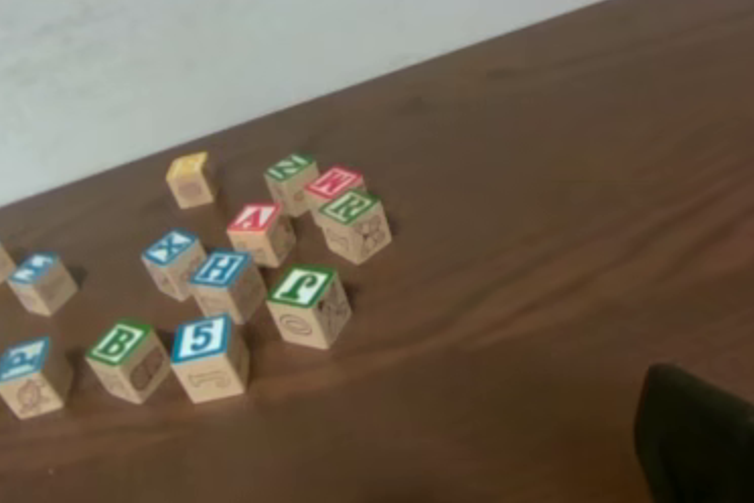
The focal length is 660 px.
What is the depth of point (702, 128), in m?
0.394
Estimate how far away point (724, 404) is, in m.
0.078
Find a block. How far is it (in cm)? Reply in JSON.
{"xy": [126, 357], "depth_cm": 34.4}
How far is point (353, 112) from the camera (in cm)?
56.9
